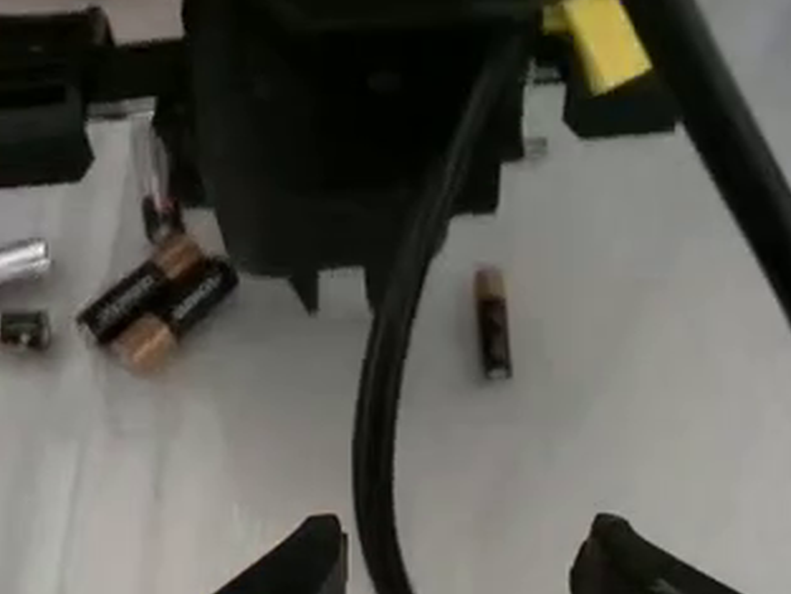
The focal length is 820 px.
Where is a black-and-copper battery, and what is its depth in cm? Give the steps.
Pixel: (140, 286)
Opposite edges: (90, 333), (194, 241)
Size in the image = √((194 - 90)² + (333 - 241)²) = 139 px
Actual size ≈ 4.7 cm
Distance from the camera = focal length × actual size / size in the image = 820 × 4.7 / 139 = 27.7 cm
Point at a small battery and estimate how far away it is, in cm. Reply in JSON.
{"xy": [16, 261], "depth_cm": 27.3}
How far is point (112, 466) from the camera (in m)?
0.259
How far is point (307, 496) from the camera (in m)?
0.259
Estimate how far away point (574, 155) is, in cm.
32.7
